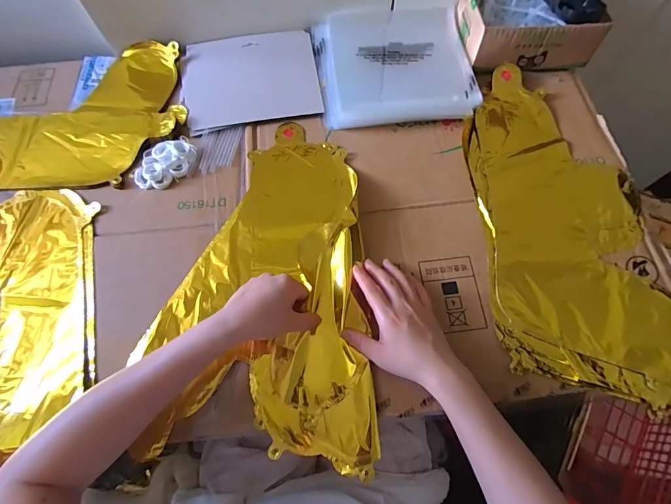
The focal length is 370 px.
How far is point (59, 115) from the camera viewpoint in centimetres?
56.3

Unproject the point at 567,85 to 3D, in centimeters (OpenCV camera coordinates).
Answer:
(35.9, -25.7, 57.6)

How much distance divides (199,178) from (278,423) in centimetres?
33.5

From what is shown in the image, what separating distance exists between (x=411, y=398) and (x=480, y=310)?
0.131 metres

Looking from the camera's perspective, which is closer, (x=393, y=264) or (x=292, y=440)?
(x=292, y=440)

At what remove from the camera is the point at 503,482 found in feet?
1.149

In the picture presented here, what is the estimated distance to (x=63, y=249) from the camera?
0.480 m

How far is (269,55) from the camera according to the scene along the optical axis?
60.0cm

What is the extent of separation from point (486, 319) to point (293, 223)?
0.870 feet

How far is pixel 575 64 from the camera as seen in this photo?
573 mm

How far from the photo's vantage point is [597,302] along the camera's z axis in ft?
1.470

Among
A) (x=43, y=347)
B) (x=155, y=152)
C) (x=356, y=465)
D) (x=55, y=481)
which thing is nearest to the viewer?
(x=55, y=481)

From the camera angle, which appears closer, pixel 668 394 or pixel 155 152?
pixel 668 394

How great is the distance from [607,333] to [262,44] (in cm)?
64.0

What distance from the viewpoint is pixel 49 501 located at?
306 mm

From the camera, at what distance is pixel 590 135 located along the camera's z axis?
1.789ft

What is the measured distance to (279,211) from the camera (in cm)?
49.4

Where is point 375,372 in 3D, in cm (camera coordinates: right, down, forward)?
(4.5, 13.7, 42.7)

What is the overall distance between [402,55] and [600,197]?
0.349 metres

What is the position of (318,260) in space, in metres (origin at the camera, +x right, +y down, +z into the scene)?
(-0.021, 0.010, 0.446)

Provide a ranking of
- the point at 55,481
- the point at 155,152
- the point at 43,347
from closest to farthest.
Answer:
the point at 55,481 < the point at 43,347 < the point at 155,152

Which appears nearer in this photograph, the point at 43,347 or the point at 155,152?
the point at 43,347

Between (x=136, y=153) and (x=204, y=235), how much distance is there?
170 millimetres
